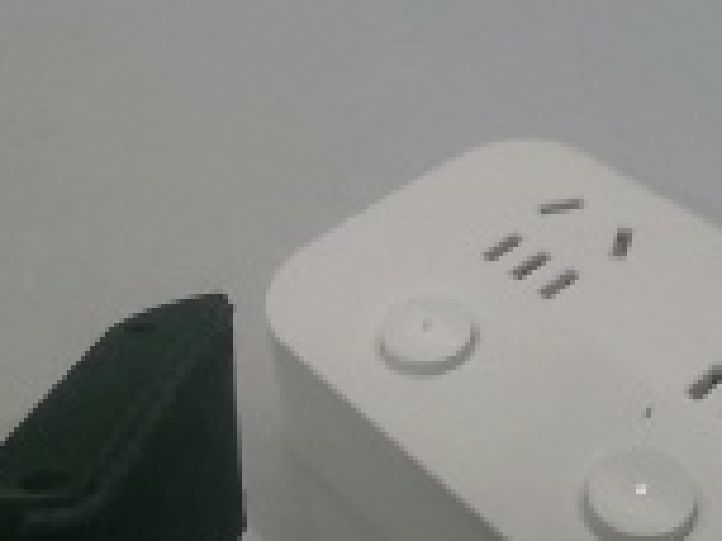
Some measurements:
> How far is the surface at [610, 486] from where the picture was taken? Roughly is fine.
5 in
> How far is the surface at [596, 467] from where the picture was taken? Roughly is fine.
5 in
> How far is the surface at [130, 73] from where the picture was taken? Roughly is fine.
11 in
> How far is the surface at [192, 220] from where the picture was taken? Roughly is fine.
9 in
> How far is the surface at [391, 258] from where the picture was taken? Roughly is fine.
7 in
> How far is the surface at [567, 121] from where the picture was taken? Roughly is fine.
10 in
